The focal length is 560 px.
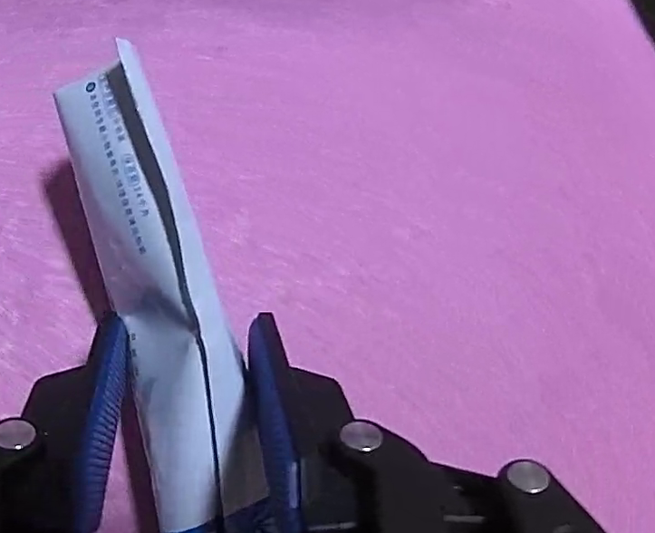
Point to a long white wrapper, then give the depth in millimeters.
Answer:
(152, 235), 104 millimeters

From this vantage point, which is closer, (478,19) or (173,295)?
(173,295)

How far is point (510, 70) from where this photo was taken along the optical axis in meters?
0.216

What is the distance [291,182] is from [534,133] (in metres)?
0.110

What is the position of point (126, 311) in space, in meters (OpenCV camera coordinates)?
(-0.041, 0.010, 0.110)

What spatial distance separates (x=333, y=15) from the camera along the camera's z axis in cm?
18.9

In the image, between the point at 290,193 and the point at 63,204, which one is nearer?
the point at 63,204

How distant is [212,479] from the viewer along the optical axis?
102 mm

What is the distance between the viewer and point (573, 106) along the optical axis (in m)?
0.227

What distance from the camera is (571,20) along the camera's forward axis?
0.802ft

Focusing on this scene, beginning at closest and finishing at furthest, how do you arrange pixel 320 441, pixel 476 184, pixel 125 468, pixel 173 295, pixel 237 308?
pixel 320 441
pixel 173 295
pixel 125 468
pixel 237 308
pixel 476 184

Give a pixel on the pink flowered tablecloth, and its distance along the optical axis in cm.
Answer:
(416, 163), 18.5 cm

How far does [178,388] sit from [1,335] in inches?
2.23

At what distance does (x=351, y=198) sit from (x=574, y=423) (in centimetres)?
11.3

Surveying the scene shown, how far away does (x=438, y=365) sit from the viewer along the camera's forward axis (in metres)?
0.166

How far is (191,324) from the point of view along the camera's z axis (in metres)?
0.103

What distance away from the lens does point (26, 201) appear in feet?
0.442

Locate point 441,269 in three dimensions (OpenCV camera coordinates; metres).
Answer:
(0.037, 0.002, 0.176)

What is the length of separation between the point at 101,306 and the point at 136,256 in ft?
0.127
